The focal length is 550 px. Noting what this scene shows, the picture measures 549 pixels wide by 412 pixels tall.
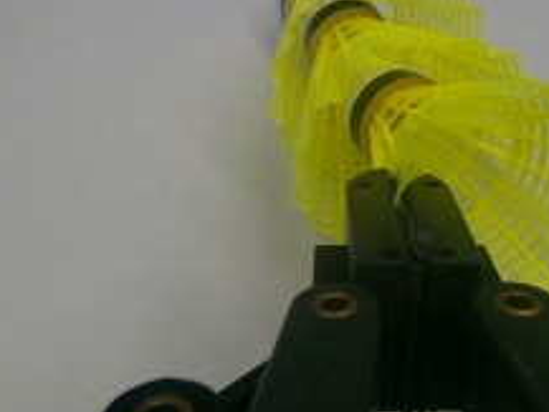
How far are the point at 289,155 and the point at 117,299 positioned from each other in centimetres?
6.5

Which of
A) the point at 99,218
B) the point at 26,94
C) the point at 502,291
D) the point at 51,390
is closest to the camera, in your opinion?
the point at 502,291

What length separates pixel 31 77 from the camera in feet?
0.622

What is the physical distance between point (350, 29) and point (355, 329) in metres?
0.096

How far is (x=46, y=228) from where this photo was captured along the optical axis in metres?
0.158

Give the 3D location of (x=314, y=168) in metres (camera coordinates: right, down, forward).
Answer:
(0.010, -0.009, 0.134)

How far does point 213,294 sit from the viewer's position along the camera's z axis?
0.147 m

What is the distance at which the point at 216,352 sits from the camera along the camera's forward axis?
139mm

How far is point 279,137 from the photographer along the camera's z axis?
177mm

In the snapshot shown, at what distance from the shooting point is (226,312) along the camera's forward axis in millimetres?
144

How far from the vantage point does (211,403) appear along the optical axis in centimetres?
5.9

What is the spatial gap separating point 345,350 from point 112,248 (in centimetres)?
10.6

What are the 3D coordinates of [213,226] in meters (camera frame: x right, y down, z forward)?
(-0.016, 0.006, 0.159)

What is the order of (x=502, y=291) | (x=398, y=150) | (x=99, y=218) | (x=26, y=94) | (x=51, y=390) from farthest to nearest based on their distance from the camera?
(x=26, y=94)
(x=99, y=218)
(x=51, y=390)
(x=398, y=150)
(x=502, y=291)

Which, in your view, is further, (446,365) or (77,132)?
(77,132)

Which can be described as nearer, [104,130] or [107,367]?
[107,367]

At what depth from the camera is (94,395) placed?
0.133 meters

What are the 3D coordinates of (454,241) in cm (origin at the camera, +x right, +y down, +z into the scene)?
(2.6, 0.5, 7.6)

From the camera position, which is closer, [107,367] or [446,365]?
[446,365]

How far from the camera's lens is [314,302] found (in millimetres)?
70

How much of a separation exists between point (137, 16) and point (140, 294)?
0.369 feet

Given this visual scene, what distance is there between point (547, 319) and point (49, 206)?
0.137 metres

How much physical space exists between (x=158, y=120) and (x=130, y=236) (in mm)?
43
